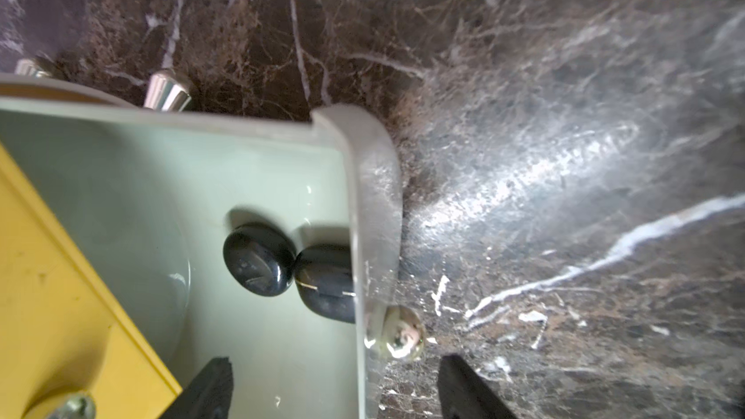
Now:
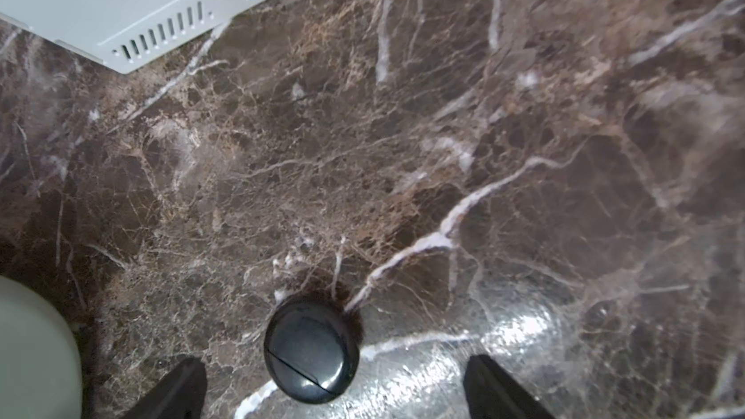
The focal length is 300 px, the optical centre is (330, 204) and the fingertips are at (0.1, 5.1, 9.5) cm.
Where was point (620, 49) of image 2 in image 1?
out of view
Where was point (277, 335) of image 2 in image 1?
out of view
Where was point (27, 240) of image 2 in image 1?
[254, 73]
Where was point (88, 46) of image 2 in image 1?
out of view
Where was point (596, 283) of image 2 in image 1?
out of view
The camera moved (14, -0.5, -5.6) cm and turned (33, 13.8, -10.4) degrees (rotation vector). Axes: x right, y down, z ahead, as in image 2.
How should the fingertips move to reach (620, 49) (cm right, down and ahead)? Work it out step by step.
Same point in image 1: out of view, so can't triangulate
Depth: about 13.0 cm
Right of the camera: about 12.6 cm
Down from the camera: about -6.3 cm
From the fingertips = (right, down, depth) - fingertips = (12.6, -6.3, 13.0) - (0.1, 5.1, 9.5) = (12.5, -11.4, 3.5) cm
Is that point where the fingertips would close? no
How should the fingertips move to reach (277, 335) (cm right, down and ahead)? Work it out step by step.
Same point in image 1: out of view, so can't triangulate
Depth: about 14.8 cm
Right of the camera: about -2.7 cm
Down from the camera: about 6.0 cm
From the fingertips = (right, down, depth) - fingertips = (-2.7, 6.0, 14.8) - (0.1, 5.1, 9.5) = (-2.8, 0.9, 5.3) cm
Is that point where the fingertips would close? no
